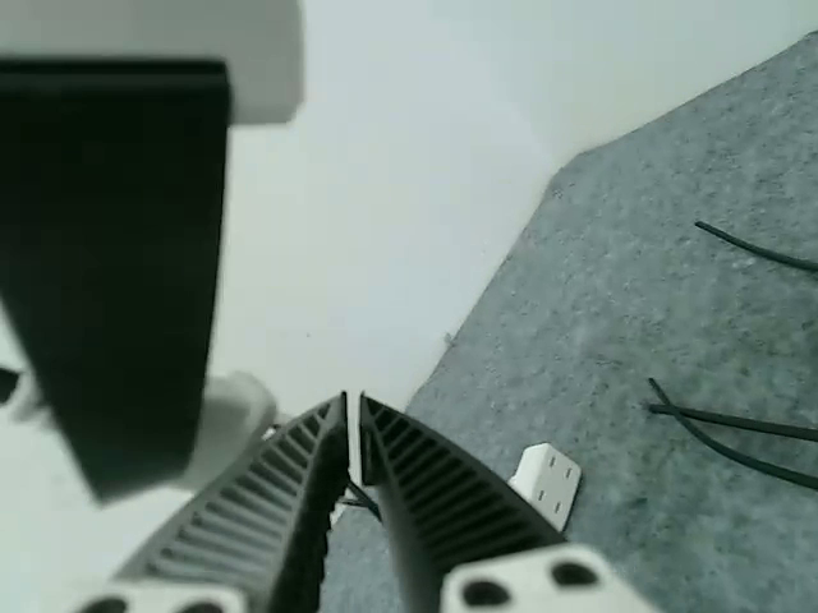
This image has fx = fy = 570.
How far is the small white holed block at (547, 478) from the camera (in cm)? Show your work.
Physical size ≈ 3.9 cm
Edge pixels: (521, 454), (573, 502)
Apparent size = √((573 − 521)² + (502 − 454)²) = 71 px
Distance = focal length × physical size ÷ apparent size = 570 × 3.9 ÷ 71 = 31.3 cm
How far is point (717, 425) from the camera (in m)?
0.294
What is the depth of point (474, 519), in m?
0.087
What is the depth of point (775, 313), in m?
0.321
